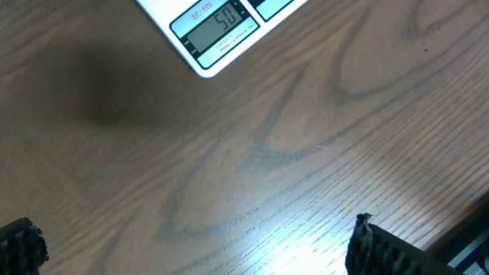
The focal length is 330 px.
Question: How far must the arm move sideways so the gripper is aligned with the small display at (225, 19)? Roughly is fine.
Answer: right: 3cm

Question: Suppose you drive the end effector forward by 40cm. Would you still come up short of the small display at (225, 19)?
Answer: no

